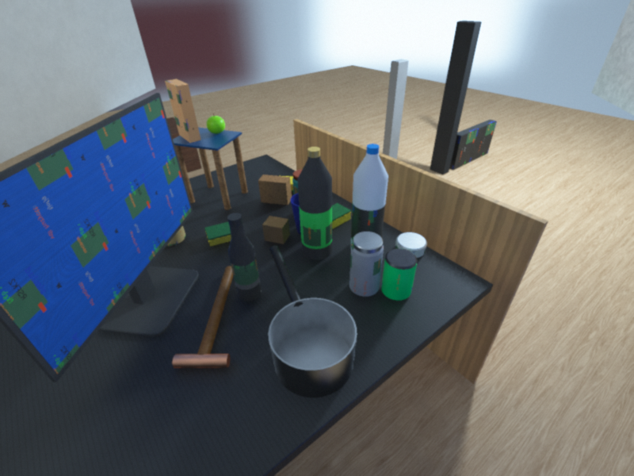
Q: how far away is pixel 284,343 from the camera in this shot
Give it in centimeters.
A: 74.9
Q: Quick sanity check: the jar near 365,263 more than 100 cm out from the camera?
A: no
Q: Guess how far the monitor near 93,236 is from the lens. Give it in centimeters.
A: 66.1
Q: Quick one: the box near 275,190 nearer the lens than the hammer near 209,334?
A: no
